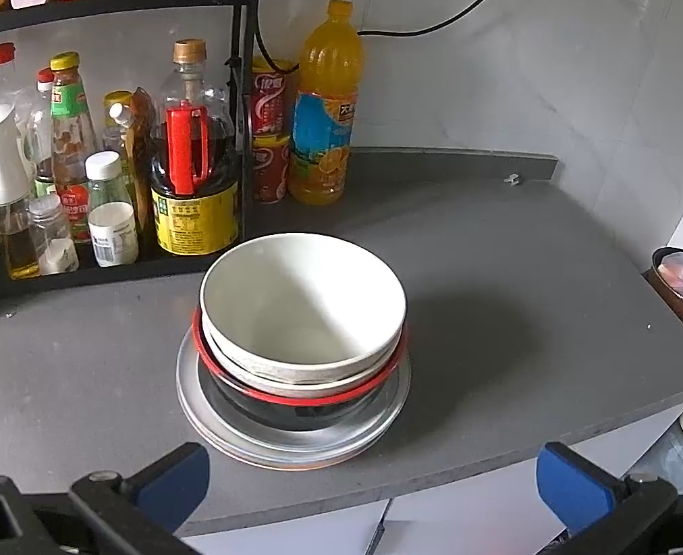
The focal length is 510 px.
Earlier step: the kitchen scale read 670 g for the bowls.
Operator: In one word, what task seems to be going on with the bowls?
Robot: Stacking
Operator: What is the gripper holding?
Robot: The gripper is not holding anything.
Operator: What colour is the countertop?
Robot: The countertop is grey.
Operator: Is the black rack @ (70, 12) more remote from the camera than the orange juice bottle @ (324, 107)? True or false?
Robot: False.
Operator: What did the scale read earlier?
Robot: 670 g
